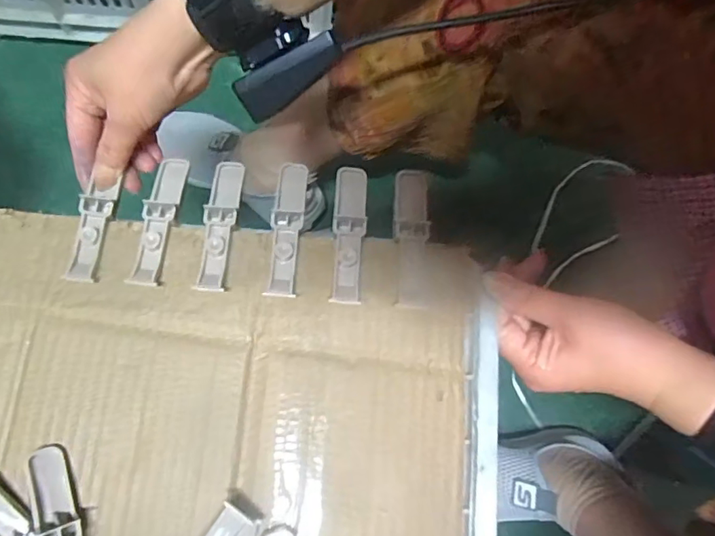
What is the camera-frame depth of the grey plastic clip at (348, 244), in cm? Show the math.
Edges: (353, 167), (342, 303)
Physical size across the line of sight ≈ 9.0 cm
Size in pixels = √((353 − 342)² + (303 − 167)²) = 136 px
Focal length ≈ 510 px
Distance = focal length × physical size ÷ size in pixels = 510 × 9.0 ÷ 136 = 33.8 cm
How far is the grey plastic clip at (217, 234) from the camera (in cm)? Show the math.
Edges: (230, 161), (207, 290)
Physical size across the line of sight ≈ 8.7 cm
Size in pixels = √((230 − 207)² + (290 − 161)²) = 131 px
Distance = focal length × physical size ÷ size in pixels = 510 × 8.7 ÷ 131 = 33.9 cm
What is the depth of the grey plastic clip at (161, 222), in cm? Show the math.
Edges: (173, 158), (140, 285)
Physical size across the line of sight ≈ 8.8 cm
Size in pixels = √((173 − 140)² + (285 − 158)²) = 131 px
Distance = focal length × physical size ÷ size in pixels = 510 × 8.8 ÷ 131 = 34.3 cm
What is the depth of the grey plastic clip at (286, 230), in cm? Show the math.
Edges: (293, 164), (279, 296)
Physical size across the line of sight ≈ 8.8 cm
Size in pixels = √((293 − 279)² + (296 − 164)²) = 133 px
Distance = focal length × physical size ÷ size in pixels = 510 × 8.8 ÷ 133 = 33.7 cm
